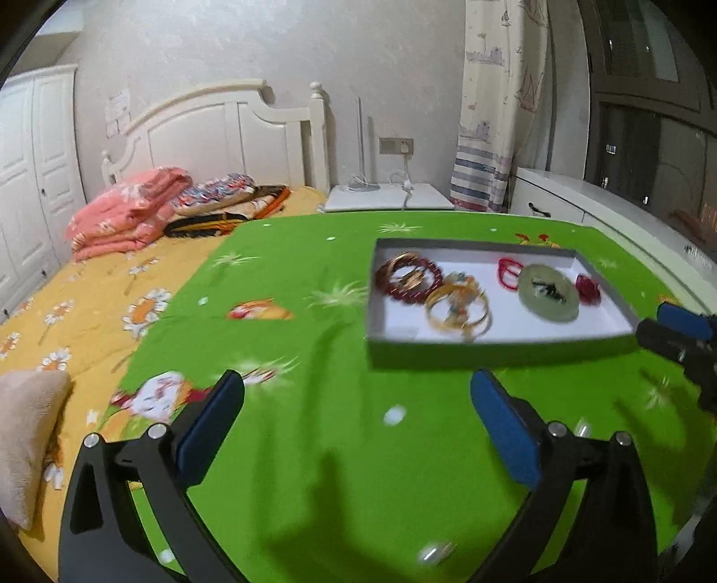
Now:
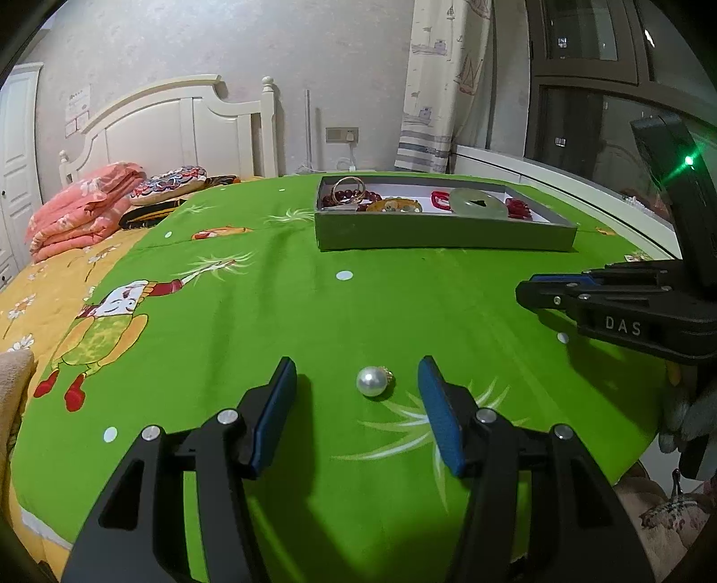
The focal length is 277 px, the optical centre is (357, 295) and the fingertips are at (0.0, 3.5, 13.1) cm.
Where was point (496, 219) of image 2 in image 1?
[567, 335]
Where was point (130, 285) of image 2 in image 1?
[165, 377]
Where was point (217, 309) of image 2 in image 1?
[257, 452]
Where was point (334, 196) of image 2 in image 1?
[390, 269]
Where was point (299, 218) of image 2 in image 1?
[348, 302]
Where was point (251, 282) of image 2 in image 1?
[293, 419]
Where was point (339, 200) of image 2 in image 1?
[395, 272]
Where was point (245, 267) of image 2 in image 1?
[287, 387]
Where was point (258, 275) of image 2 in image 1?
[301, 407]
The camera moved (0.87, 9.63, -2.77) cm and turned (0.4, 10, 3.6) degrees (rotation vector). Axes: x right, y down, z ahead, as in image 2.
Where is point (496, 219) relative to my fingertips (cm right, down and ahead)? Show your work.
In image 1: (567, 335)
Lens distortion: too large to triangulate
Estimated depth ≈ 22.3 cm
Right of the camera ≈ 12.6 cm
Down from the camera ≈ -6.9 cm
Offset = (right, down, depth) − fingertips = (12.6, -6.9, 22.3) − (0.0, 3.5, 13.1) = (12.6, -10.4, 9.2) cm
Is that point where the fingertips would close? no
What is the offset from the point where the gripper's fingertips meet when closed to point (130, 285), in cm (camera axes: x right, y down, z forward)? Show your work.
In image 1: (165, 377)
Lens distortion: too large to triangulate
Estimated depth ≈ 19.0 cm
Right of the camera ≈ -20.9 cm
Down from the camera ≈ -0.9 cm
Offset = (right, down, depth) − fingertips = (-20.9, -0.9, 19.0) − (0.0, 3.5, 13.1) = (-20.9, -4.4, 5.9) cm
Is that point where the fingertips would close? no
